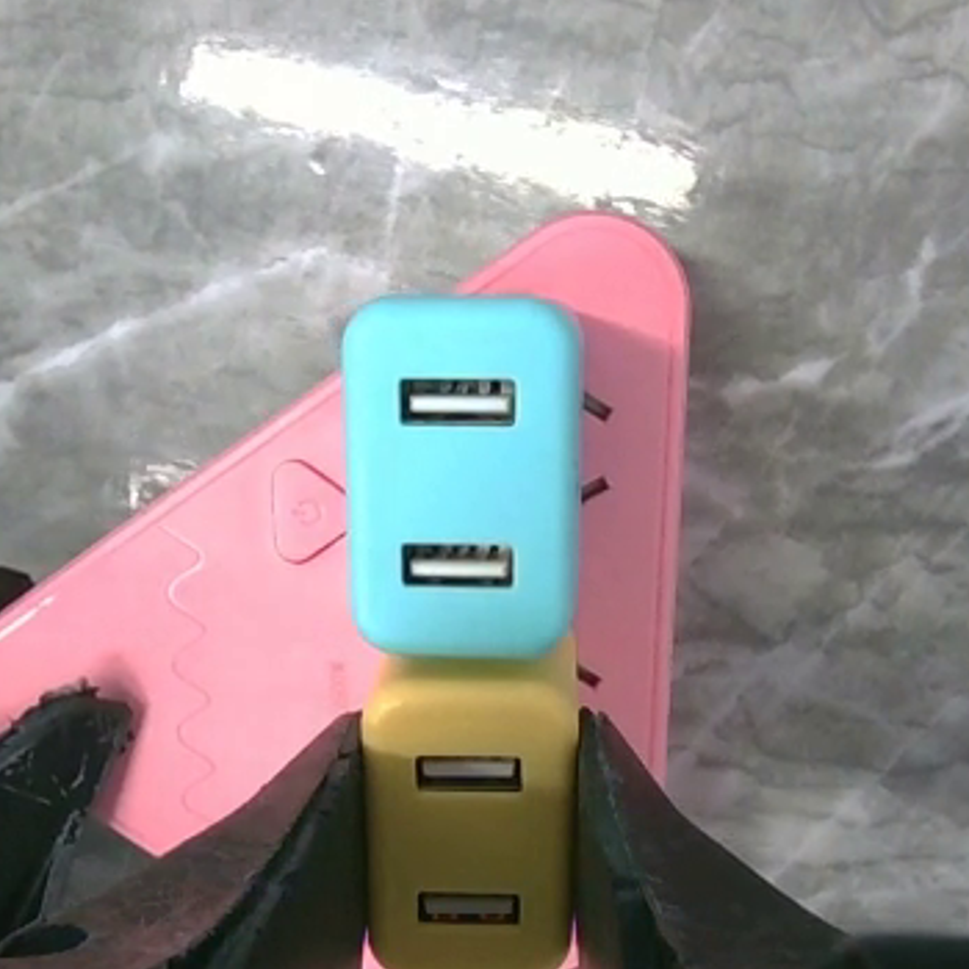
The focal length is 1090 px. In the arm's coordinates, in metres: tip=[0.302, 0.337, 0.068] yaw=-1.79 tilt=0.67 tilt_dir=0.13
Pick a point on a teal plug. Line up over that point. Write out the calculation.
Teal plug: pixel (460, 477)
Where the gripper would land: (471, 743)
Gap right in the picture ≈ 0.006 m
Gap up in the picture ≈ 0.039 m
Picture right, in the arm's axes = (cos(yaw), sin(yaw)) = (cos(-1.79), sin(-1.79)) = (-0.217, -0.976)
Picture up, in the arm's axes = (-sin(yaw), cos(yaw)) = (0.976, -0.217)
Move = gap right × picture right + gap up × picture up = 0.006 × (-0.217, -0.976) + 0.039 × (0.976, -0.217) = (0.037, -0.014) m
Target = tip + move = (0.302, 0.337) + (0.037, -0.014) = (0.339, 0.323) m
Length of the move = √(0.037² + (-0.014)²) = 0.040 m
Already lined up (within 0.02 m)? 0.040 ≥ 0.02, so no
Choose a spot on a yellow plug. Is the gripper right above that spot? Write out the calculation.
Yellow plug: pixel (469, 851)
Where the gripper would land: (471, 743)
Gap right in the picture ≈ 0.007 m
Gap up in the picture ≈ -0.005 m
Picture right, in the arm's axes = (cos(yaw), sin(yaw)) = (cos(-1.79), sin(-1.79)) = (-0.217, -0.976)
Picture up, in the arm's axes = (-sin(yaw), cos(yaw)) = (0.976, -0.217)
Move = gap right × picture right + gap up × picture up = 0.007 × (-0.217, -0.976) + (-0.005) × (0.976, -0.217) = (-0.006, -0.006) m
Target = tip + move = (0.302, 0.337) + (-0.006, -0.006) = (0.296, 0.331) m
Length of the move = √((-0.006)² + (-0.006)²) = 0.008 m
Lined up (within 0.02 m)? 0.008 < 0.02, so yes
